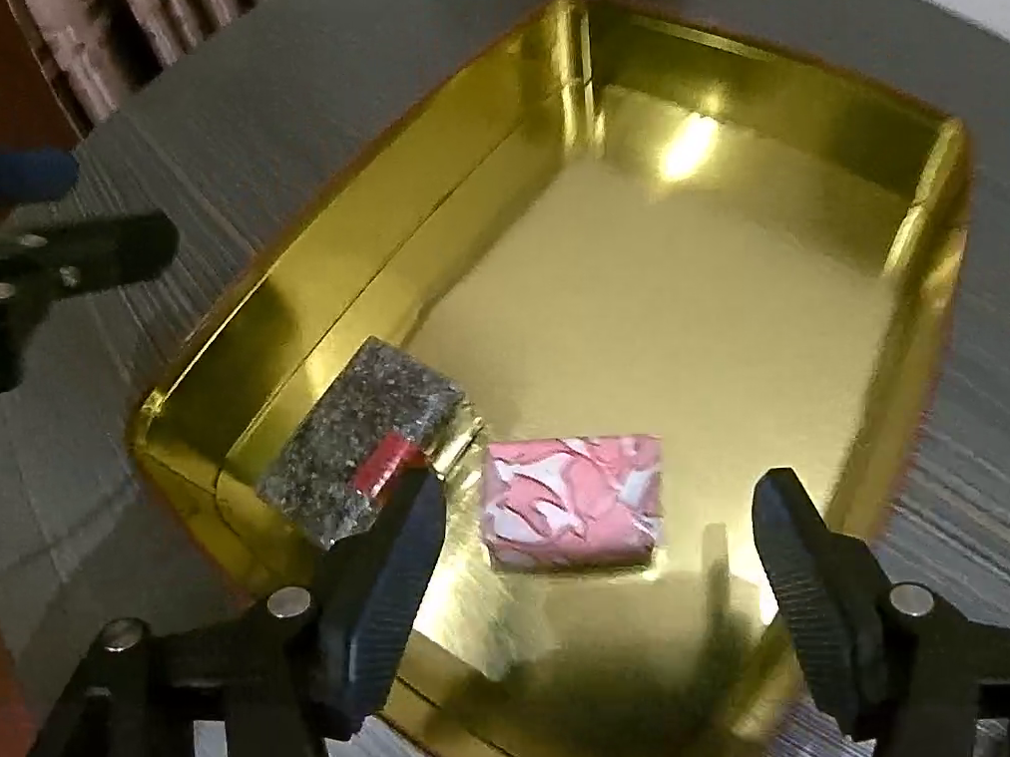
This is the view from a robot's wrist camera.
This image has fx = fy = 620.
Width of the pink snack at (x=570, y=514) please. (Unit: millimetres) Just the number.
44
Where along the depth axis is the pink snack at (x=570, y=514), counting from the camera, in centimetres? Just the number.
14.5
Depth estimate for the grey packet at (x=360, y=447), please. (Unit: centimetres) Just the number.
15.3
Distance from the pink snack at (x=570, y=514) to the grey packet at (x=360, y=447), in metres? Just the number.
0.058
